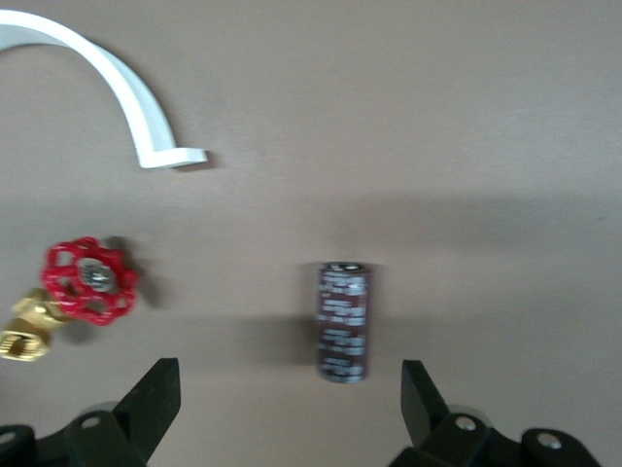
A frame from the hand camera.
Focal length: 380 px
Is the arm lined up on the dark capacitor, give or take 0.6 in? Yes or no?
No.
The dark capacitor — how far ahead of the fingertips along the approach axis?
1.4 in.
